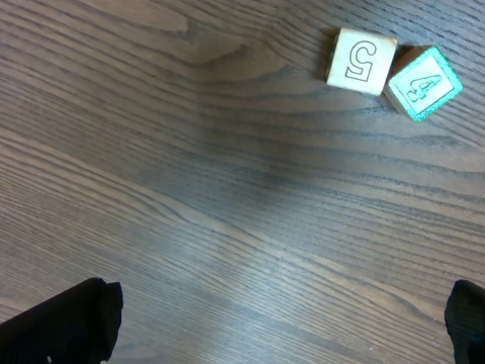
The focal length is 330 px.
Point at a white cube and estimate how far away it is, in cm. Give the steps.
Position in the image: (365, 50)
Edge pixels: (333, 55), (389, 68)
Size in the image = √((389 - 333)² + (68 - 55)²) = 57 px
Physical size ≈ 3.1 cm
Depth = focal length × physical size / size in the image = 330 × 3.1 / 57 = 17.9 cm
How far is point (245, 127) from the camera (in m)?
0.224
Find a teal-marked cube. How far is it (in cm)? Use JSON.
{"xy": [423, 85], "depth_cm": 17.4}
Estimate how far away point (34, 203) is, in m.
0.263
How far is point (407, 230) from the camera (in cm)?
23.8
